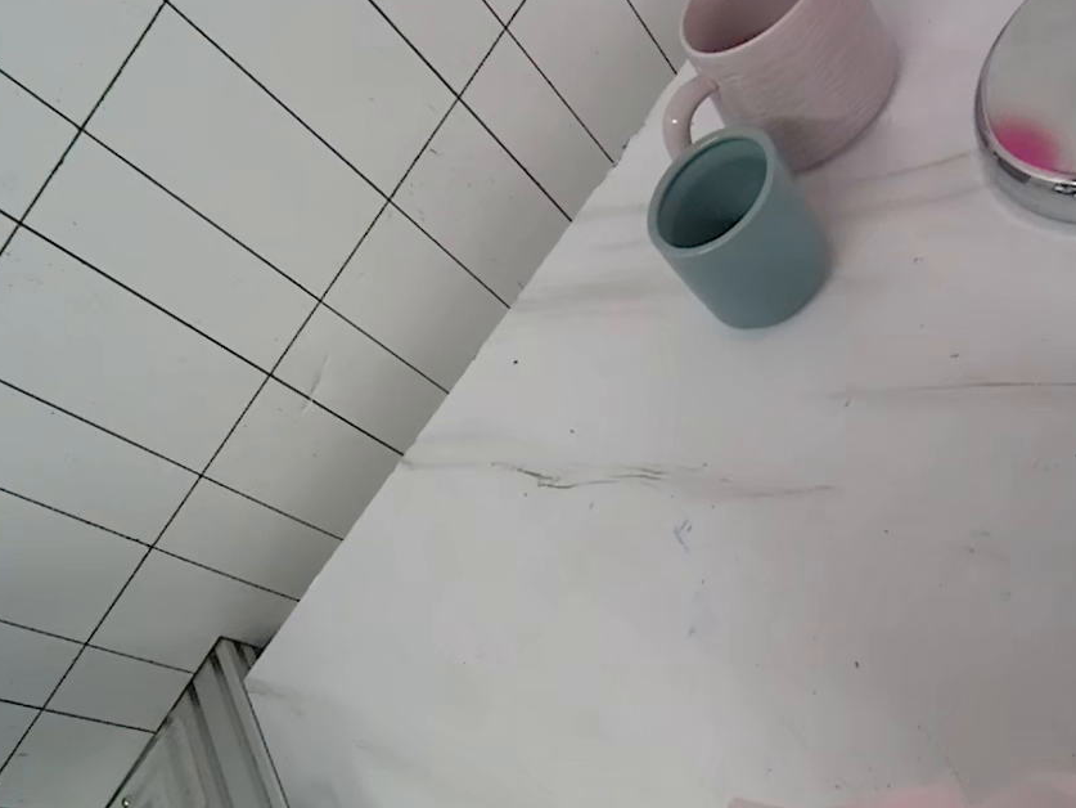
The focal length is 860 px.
[request] How wide do my fingers need to spread to hold the grey-blue cup at (738, 234)?
[reply] 2.8 in.
[request] dist the grey-blue cup at (738, 234) to the pale pink mug at (789, 46)?
[reply] 4.1 in.
